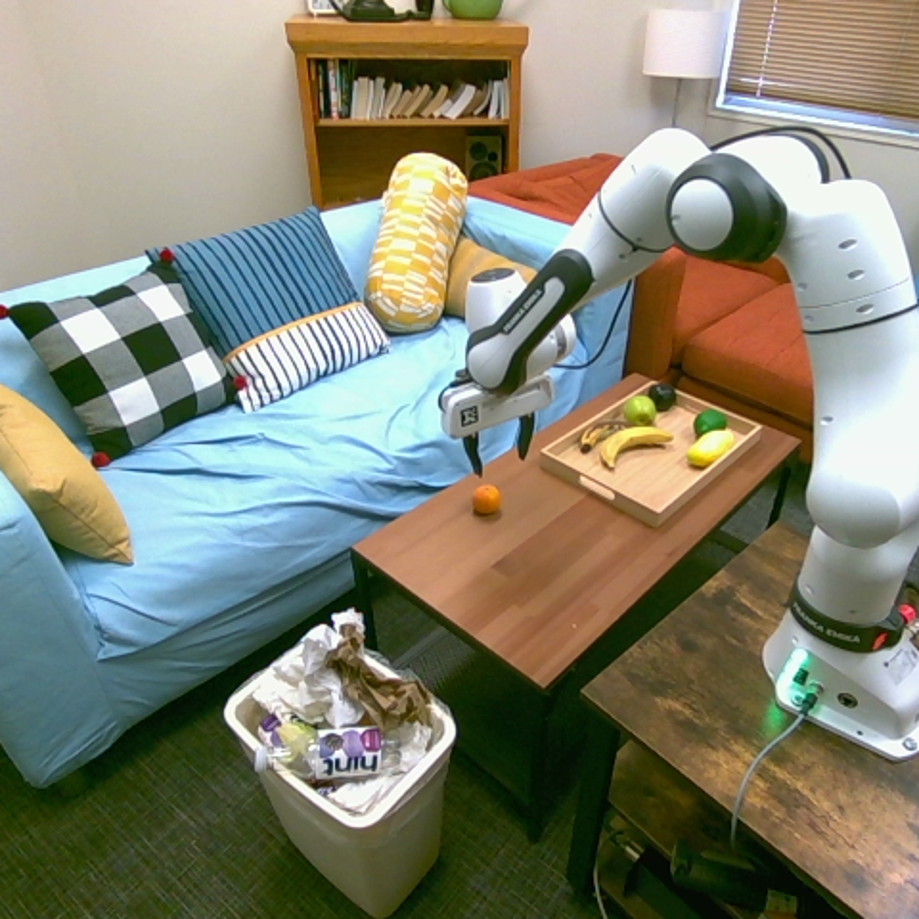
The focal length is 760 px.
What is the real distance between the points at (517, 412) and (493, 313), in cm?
20.3
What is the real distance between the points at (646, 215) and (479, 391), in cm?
42.6
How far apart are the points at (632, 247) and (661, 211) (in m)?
0.056
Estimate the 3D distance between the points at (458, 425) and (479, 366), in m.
0.188
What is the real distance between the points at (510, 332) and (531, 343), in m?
0.032
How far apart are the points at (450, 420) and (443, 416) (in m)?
0.021
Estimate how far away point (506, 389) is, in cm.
103.7
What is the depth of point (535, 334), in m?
0.966
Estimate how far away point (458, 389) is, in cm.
118.2
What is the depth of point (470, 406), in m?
1.195
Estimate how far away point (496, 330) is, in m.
0.998
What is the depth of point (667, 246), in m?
0.892
